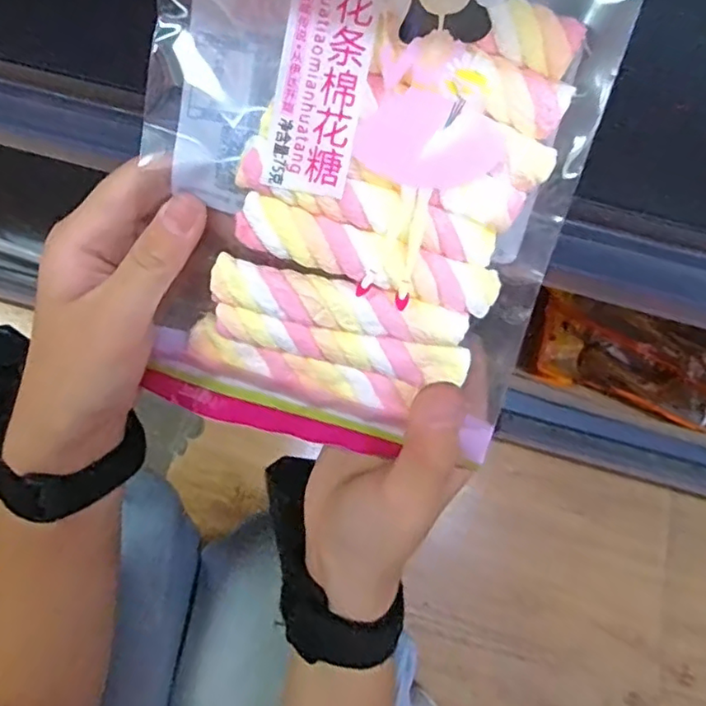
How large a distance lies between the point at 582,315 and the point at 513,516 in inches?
10.89

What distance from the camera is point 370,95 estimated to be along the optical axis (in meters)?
0.16

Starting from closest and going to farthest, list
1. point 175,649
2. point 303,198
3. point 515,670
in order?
point 303,198 < point 175,649 < point 515,670

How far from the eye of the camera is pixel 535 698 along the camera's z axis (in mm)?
769

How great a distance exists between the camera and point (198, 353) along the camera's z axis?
227mm

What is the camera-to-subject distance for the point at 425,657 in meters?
0.75

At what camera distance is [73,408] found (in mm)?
206

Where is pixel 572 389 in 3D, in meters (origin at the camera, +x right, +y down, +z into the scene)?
(0.216, 0.025, 0.636)

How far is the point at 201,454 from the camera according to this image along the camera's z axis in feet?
2.40

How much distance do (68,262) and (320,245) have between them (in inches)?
3.39

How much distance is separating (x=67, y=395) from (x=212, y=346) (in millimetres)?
54

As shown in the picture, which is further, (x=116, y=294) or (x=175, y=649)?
(x=175, y=649)

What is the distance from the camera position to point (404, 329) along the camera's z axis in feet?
0.66

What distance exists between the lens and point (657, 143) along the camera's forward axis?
0.974 ft

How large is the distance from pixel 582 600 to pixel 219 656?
52.2cm

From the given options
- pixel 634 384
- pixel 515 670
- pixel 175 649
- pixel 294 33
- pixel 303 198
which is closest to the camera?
pixel 294 33

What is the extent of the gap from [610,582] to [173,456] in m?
0.54

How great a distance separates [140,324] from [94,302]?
0.67 inches

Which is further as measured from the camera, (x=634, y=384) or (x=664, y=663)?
(x=664, y=663)

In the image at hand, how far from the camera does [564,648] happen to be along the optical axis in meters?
0.78

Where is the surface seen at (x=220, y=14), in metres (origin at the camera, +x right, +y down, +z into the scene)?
(-0.042, -0.108, 0.163)

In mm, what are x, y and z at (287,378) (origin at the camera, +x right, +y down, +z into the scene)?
(-26, 6, 226)

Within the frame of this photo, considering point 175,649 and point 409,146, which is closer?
point 409,146
